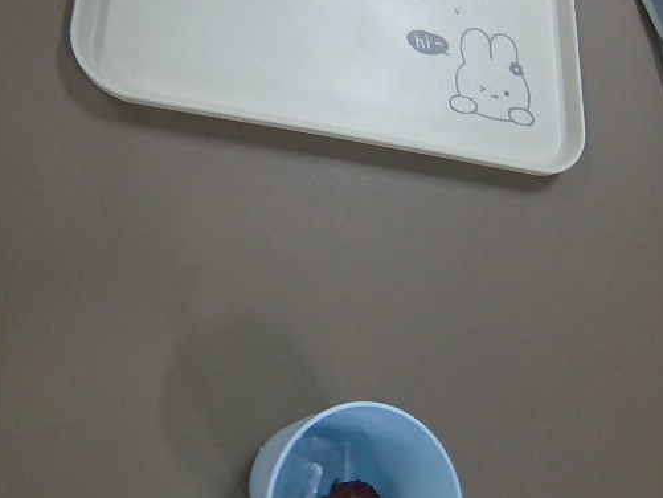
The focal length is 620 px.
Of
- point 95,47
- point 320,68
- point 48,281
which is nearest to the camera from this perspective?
point 48,281

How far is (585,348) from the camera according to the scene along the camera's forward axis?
14.56 inches

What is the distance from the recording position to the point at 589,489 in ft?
1.145

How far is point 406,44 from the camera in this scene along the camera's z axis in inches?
14.92

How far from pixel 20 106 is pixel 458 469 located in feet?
0.949

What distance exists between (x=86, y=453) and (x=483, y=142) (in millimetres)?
277

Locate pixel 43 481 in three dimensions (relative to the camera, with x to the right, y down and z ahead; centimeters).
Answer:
(-12.5, 10.1, 26.5)

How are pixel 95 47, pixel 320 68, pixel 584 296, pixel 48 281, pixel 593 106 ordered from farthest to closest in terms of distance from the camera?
1. pixel 593 106
2. pixel 584 296
3. pixel 320 68
4. pixel 95 47
5. pixel 48 281

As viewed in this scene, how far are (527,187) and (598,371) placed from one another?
116 millimetres

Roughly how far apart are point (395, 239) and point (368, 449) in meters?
0.116

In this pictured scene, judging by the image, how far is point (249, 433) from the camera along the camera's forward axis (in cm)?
29.7

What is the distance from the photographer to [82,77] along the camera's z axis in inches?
12.23

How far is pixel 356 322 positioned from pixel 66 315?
0.472ft

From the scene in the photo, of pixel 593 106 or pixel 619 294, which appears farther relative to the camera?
pixel 593 106

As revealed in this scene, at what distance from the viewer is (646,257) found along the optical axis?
401mm

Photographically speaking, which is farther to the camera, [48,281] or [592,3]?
[592,3]

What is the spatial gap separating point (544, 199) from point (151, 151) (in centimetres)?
23.7

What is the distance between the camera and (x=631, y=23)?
0.448 metres

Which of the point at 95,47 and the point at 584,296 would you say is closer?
the point at 95,47

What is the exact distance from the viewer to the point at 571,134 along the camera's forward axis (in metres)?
0.397

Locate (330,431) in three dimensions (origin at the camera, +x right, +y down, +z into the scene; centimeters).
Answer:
(-0.1, 8.6, 29.3)

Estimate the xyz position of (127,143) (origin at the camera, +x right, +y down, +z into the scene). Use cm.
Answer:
(-10.4, -5.4, 31.0)

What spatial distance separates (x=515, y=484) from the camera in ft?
1.101
